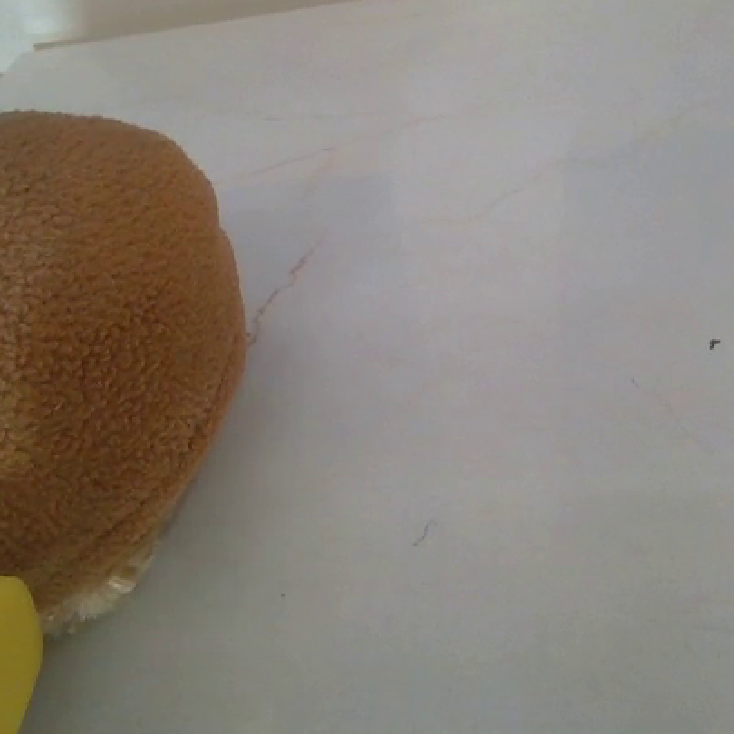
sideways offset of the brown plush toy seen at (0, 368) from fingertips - left by 6 centimetres
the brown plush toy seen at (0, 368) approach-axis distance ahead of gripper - 3 centimetres
